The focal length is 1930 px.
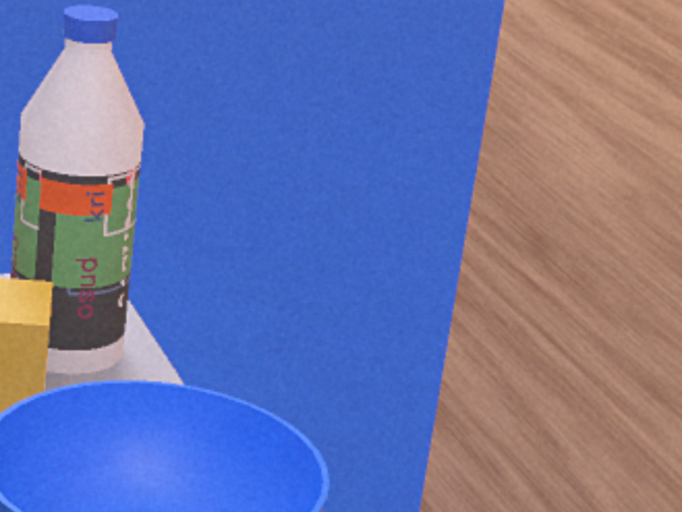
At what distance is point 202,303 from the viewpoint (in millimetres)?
2867

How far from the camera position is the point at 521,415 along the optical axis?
1.30m

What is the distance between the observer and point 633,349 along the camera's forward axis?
3.825 ft

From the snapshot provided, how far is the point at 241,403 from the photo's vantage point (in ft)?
3.19

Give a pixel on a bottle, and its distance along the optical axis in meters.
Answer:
[79, 193], 1.065 meters

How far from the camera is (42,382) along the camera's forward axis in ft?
3.35

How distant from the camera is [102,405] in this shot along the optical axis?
0.97 meters

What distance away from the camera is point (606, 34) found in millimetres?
1181

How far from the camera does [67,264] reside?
108.1 cm

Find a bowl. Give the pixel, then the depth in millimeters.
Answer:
[150, 494], 973 millimeters
